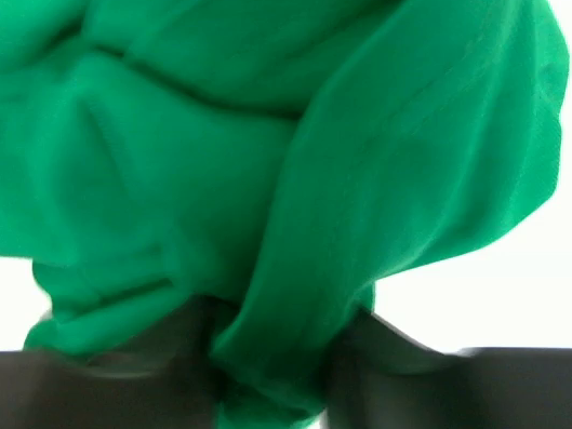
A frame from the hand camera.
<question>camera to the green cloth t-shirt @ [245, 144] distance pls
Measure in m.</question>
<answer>Depth: 0.105 meters.</answer>
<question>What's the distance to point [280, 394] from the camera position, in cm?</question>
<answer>The depth is 10.4 centimeters.</answer>
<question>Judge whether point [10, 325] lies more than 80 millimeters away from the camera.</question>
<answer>yes</answer>
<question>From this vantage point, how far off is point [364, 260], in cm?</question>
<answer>Estimated at 10.2 centimeters.</answer>
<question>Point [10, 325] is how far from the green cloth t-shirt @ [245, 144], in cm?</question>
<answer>Around 17.0 centimeters, point to point.</answer>
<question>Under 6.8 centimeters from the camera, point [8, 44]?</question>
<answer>no</answer>
